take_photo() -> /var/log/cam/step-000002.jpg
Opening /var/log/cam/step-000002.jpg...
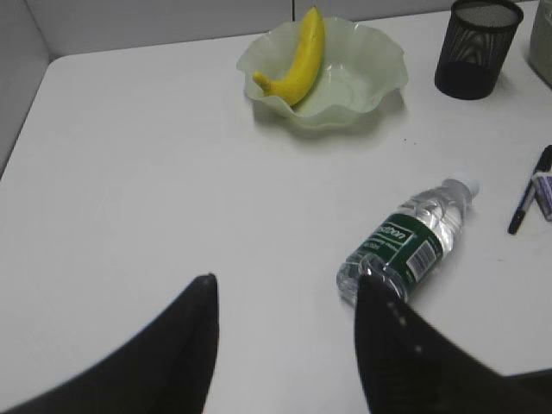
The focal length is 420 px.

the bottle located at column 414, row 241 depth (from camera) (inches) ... 13.9
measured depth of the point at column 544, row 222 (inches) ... 16.8
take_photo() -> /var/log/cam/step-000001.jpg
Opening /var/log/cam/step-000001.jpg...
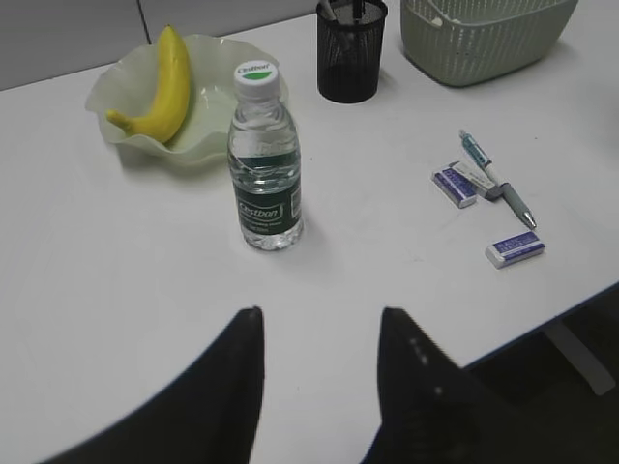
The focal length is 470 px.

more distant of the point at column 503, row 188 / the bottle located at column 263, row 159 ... point at column 503, row 188
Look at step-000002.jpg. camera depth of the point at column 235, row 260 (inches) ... 16.4
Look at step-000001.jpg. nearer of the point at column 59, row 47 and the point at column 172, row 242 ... point at column 172, row 242
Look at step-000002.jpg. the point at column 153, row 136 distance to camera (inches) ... 21.3
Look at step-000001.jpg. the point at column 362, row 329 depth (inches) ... 15.2
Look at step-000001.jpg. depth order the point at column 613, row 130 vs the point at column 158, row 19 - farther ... point at column 158, row 19
